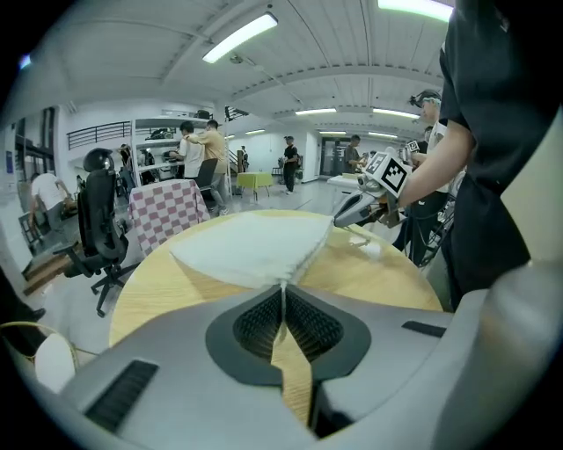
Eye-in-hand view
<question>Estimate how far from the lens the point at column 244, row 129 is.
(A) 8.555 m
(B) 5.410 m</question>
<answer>B</answer>
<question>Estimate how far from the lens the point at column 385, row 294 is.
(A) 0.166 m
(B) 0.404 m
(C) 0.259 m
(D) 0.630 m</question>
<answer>A</answer>
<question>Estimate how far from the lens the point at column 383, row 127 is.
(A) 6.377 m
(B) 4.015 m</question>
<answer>B</answer>
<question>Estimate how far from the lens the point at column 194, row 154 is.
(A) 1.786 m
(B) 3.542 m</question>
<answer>A</answer>
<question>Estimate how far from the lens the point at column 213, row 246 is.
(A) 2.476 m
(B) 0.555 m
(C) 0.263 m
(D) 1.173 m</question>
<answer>C</answer>
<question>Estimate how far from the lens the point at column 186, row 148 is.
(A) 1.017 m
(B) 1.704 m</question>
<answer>B</answer>
